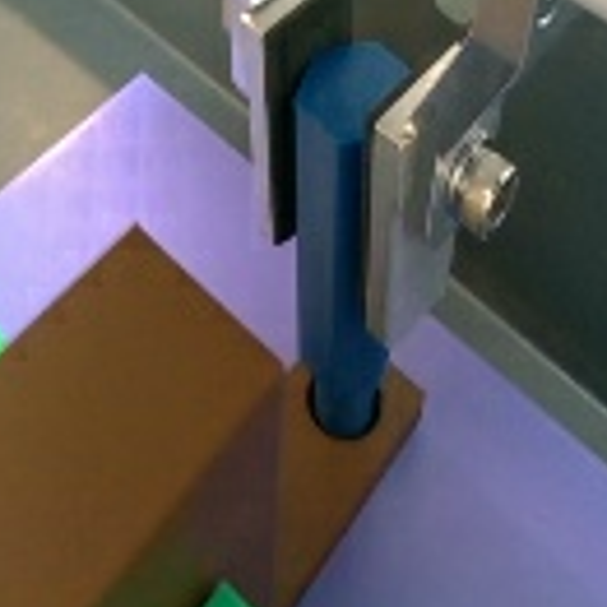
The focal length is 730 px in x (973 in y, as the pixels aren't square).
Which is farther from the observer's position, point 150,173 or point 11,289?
point 150,173

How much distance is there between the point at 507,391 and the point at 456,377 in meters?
0.014

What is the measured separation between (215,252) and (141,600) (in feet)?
0.421

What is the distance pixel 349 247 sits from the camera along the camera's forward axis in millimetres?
140

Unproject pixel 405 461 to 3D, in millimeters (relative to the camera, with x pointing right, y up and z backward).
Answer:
(26, -31, -185)

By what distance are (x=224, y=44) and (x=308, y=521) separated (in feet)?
0.662

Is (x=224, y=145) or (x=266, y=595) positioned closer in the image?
(x=266, y=595)

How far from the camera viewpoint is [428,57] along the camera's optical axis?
270 mm

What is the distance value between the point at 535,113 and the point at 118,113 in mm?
140

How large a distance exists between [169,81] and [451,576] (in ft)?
0.742

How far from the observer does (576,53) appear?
238 millimetres

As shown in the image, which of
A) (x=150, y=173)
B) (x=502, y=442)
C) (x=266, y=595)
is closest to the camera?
(x=266, y=595)

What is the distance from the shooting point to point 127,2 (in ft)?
1.160

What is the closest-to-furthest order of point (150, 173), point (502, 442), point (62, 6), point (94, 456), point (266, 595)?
point (94, 456) → point (266, 595) → point (502, 442) → point (150, 173) → point (62, 6)

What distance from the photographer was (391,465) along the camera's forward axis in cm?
18.3

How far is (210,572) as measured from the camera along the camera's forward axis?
0.357ft

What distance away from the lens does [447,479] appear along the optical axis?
18.3cm

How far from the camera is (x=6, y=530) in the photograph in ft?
0.286

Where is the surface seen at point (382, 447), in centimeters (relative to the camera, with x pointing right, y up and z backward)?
(1.9, -2.7, -17.7)

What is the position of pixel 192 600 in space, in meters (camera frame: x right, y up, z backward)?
(-0.017, -0.034, -0.107)

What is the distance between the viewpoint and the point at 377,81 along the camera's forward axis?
0.133 meters

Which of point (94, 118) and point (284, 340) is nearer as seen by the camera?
point (284, 340)
